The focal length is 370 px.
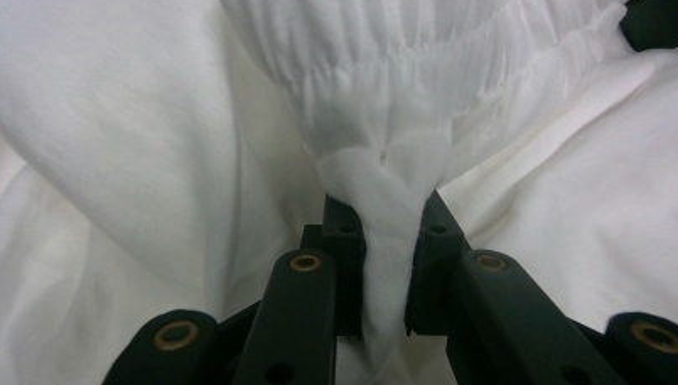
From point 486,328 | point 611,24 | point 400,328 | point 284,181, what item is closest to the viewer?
point 486,328

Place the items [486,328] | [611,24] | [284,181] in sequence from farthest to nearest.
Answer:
[611,24], [284,181], [486,328]

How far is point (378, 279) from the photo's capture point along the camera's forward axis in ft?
0.267

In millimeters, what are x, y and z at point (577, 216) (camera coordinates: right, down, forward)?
(70, 7, 105)

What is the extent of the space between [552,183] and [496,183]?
0.016 meters

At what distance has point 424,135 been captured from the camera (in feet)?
0.312

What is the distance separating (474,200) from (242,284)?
0.230 ft

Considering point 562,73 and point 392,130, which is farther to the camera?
point 562,73

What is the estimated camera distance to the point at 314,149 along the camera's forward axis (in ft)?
0.304

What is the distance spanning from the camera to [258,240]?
99 mm

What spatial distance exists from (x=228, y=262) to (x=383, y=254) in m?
0.042

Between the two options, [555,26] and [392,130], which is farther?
[555,26]

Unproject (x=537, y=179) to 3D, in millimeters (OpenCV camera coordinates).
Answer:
(60, -4, 110)

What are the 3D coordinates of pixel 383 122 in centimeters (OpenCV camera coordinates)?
(1.1, -1.7, 9.0)

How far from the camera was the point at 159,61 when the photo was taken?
0.409 ft

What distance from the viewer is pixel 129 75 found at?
4.83 inches

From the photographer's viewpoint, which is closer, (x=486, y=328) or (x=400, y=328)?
(x=486, y=328)

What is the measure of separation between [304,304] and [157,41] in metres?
0.113

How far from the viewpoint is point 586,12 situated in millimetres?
124

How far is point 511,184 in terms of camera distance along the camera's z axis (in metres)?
0.110

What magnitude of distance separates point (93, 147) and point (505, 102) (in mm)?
122

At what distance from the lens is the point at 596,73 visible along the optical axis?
12.4 cm

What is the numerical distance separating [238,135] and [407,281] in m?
0.064
